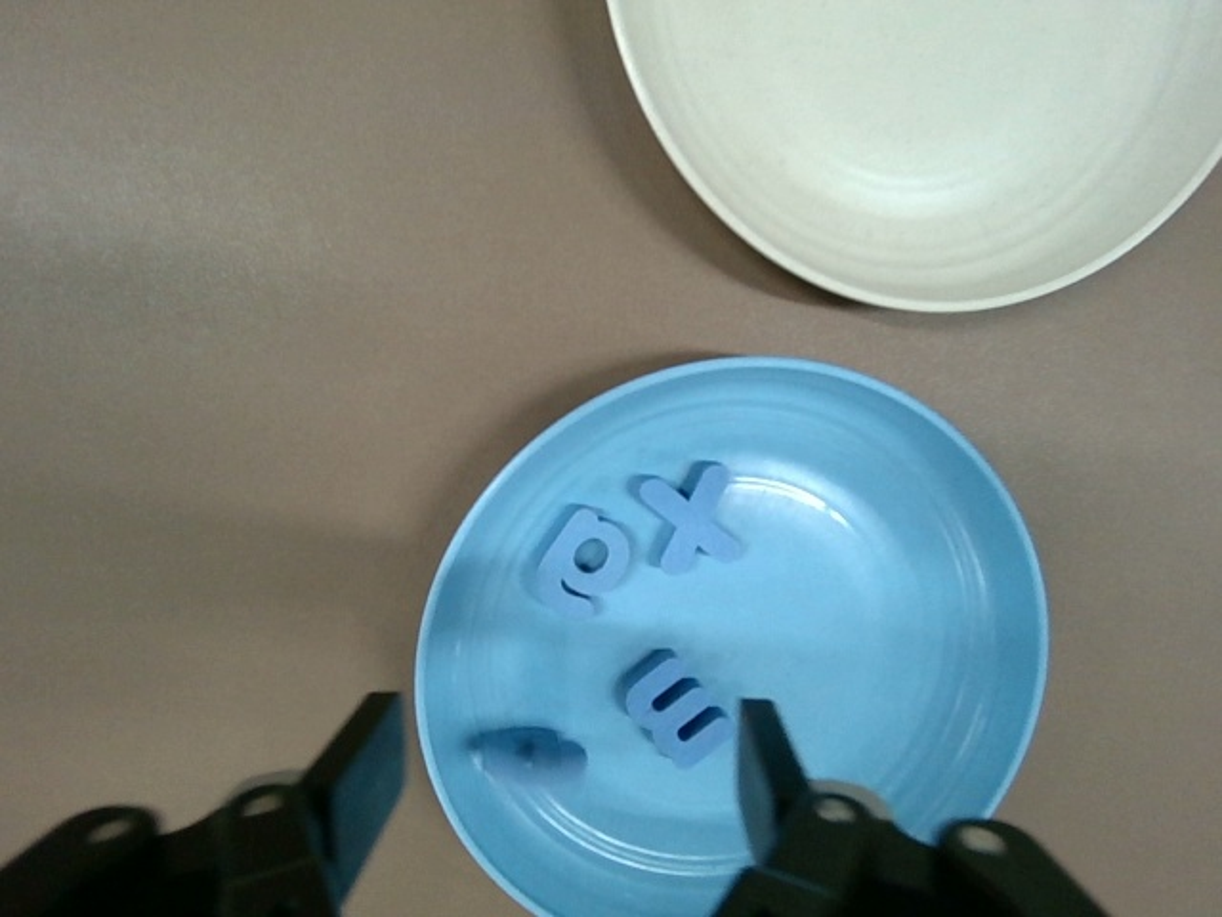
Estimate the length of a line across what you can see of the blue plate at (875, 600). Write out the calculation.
Actual size ≈ 19.4 cm
Opposite edges: (421, 731), (1025, 526)
Apparent size = √((1025 - 421)² + (731 - 526)²) = 638 px
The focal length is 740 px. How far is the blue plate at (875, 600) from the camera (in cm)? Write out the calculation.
Depth = focal length × actual size / apparent size = 740 × 19.4 / 638 = 22.5 cm
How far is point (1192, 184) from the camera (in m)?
0.219
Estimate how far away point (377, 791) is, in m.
0.138
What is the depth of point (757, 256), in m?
0.233
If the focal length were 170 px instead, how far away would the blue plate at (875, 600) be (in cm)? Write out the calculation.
Depth = focal length × actual size / apparent size = 170 × 19.4 / 638 = 5.2 cm
